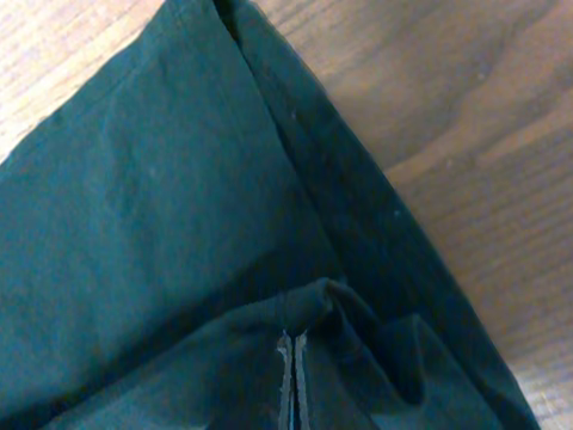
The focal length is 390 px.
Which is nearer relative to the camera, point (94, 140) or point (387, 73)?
point (387, 73)

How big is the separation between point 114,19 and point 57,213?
0.091m

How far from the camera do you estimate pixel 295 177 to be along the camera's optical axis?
14.1 centimetres

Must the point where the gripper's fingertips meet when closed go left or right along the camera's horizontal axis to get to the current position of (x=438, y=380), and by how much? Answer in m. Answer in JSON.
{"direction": "right", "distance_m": 0.027}

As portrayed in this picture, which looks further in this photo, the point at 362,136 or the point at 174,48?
the point at 174,48

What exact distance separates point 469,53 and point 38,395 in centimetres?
21.8

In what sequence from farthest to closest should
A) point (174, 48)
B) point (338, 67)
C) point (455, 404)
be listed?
point (174, 48) > point (338, 67) > point (455, 404)

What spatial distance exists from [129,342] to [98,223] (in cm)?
5.1

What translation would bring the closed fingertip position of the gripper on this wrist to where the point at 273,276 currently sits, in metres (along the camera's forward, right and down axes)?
(0.044, -0.006, -0.012)

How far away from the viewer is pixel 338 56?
0.464ft

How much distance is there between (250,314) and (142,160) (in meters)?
0.078

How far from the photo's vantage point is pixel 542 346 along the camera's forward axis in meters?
0.114

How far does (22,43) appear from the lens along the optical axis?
0.629ft

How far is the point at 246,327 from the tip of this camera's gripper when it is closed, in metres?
0.046

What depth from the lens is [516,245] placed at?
0.119 meters

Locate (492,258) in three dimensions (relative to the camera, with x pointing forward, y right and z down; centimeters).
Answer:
(12.1, 6.5, 1.4)

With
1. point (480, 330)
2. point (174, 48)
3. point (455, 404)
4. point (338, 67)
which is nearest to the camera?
point (455, 404)

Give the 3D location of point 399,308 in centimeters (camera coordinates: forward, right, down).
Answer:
(12.5, 3.7, 3.0)

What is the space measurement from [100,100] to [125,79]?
0.015 metres

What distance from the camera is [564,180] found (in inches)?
4.57

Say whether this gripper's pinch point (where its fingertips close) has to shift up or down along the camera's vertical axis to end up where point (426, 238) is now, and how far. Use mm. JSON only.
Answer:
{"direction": "up", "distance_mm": 27}

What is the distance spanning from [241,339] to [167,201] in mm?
62

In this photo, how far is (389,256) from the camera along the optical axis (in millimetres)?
130

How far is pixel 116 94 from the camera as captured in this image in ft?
0.551

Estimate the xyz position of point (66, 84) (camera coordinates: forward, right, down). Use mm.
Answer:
(181, -103, -61)

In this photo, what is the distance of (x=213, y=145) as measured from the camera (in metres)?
0.151

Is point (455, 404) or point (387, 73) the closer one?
point (455, 404)
